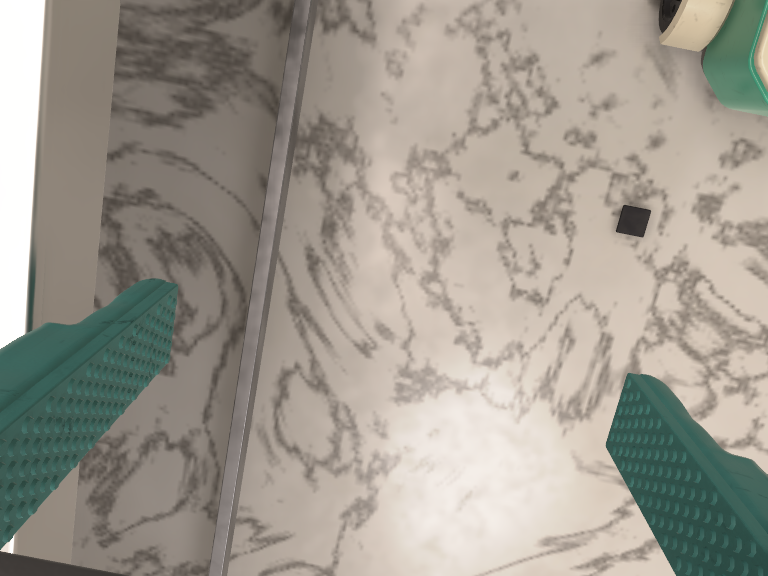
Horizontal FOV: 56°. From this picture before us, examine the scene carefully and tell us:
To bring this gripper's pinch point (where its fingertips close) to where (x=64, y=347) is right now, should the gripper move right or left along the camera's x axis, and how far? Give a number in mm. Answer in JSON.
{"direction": "left", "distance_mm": 68}

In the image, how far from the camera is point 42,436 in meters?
0.131

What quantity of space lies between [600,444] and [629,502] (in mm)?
113

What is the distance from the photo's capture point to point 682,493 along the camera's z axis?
158mm

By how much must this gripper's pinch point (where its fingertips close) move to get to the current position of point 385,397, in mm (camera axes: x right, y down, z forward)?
(-1, 145, 894)

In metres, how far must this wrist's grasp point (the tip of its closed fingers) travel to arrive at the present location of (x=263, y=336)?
0.771

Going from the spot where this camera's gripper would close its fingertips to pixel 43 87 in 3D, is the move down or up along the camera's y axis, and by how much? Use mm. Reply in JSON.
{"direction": "up", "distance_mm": 68}

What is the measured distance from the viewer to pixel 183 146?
3.319 ft

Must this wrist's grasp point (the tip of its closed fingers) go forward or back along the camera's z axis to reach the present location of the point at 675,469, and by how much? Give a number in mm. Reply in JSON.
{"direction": "back", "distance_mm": 44}

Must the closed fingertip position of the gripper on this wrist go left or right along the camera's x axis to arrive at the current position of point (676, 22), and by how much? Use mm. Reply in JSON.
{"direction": "right", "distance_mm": 338}

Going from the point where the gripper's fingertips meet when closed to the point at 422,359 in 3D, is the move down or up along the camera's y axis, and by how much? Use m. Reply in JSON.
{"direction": "down", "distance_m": 0.085}

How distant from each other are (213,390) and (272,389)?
9.2 centimetres

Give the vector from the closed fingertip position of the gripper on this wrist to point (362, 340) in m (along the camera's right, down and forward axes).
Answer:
(-0.036, 0.056, 0.871)

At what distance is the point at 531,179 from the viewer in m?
1.005

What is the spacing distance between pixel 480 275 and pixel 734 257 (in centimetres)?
35.9

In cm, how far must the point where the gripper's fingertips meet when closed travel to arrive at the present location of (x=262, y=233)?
70.2

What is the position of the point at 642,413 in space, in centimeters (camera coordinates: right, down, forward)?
(6.8, 3.3, 18.9)

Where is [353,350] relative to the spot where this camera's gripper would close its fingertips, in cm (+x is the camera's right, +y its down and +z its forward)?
(-4.9, 7.1, 87.5)

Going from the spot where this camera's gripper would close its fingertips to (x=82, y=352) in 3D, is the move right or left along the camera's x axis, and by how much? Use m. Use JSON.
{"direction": "left", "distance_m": 0.065}

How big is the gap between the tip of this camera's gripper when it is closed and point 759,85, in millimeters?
723
